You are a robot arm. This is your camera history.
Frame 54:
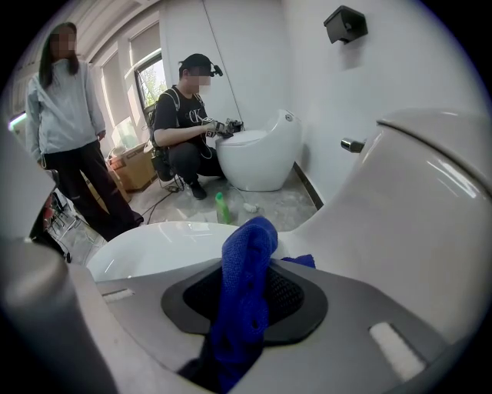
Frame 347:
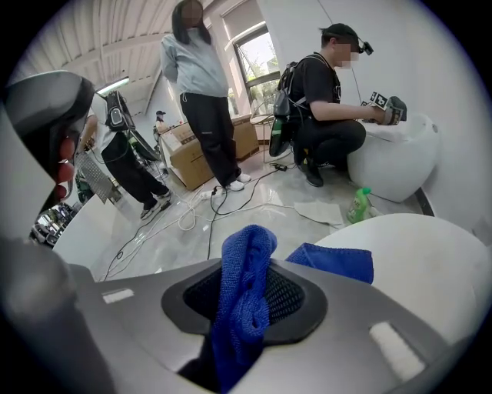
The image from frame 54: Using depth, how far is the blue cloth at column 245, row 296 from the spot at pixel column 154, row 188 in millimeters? about 1737 mm
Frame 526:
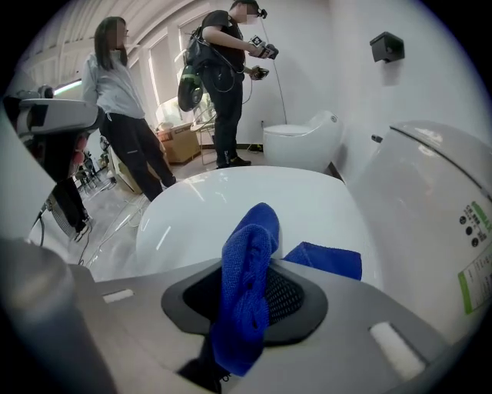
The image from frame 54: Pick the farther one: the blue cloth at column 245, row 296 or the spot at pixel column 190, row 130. the spot at pixel column 190, row 130
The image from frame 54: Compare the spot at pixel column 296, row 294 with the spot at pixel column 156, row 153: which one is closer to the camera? the spot at pixel column 296, row 294
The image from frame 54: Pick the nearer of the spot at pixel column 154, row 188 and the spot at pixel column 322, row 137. the spot at pixel column 322, row 137
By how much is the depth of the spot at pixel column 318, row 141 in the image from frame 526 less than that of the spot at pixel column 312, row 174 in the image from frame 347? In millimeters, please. 116 mm
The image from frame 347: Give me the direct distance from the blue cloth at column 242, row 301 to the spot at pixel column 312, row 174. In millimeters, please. about 987 mm
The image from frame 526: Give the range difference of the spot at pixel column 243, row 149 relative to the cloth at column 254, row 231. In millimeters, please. about 1751 mm
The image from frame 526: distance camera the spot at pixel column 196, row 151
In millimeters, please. about 1783 mm
